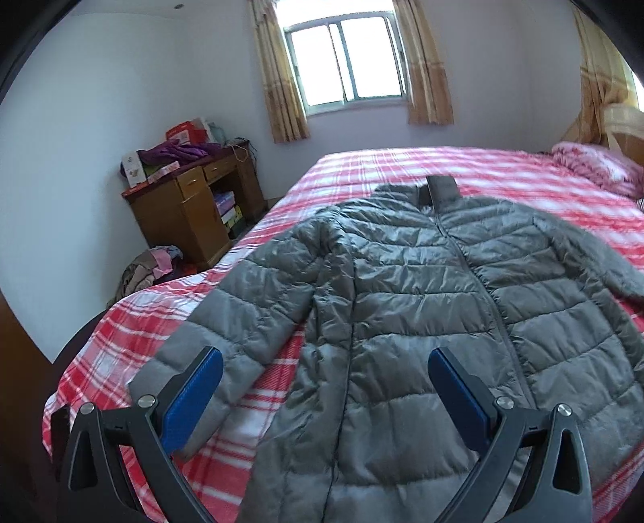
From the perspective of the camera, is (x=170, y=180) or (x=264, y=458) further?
(x=170, y=180)

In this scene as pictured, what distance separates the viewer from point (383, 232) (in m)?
0.40

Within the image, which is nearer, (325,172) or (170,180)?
(325,172)

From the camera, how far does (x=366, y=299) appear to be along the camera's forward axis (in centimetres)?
26.7

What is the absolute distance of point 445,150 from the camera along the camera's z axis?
109.8 centimetres

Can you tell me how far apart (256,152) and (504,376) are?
2547 millimetres

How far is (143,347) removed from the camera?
300mm

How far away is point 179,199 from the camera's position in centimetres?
133.1

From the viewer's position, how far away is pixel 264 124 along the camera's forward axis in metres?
2.04

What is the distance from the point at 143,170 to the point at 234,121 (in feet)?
3.70

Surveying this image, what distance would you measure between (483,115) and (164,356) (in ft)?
8.91

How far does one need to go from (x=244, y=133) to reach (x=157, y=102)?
3.184ft

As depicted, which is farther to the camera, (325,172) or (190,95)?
(190,95)

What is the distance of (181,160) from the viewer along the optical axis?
1356 mm

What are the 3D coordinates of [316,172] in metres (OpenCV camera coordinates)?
(-0.025, -0.424, 1.001)

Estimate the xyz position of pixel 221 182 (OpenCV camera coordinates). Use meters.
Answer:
(-0.913, -0.816, 2.012)

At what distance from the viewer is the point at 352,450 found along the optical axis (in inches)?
6.21

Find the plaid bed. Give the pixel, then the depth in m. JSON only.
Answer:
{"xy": [120, 346], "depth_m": 0.317}
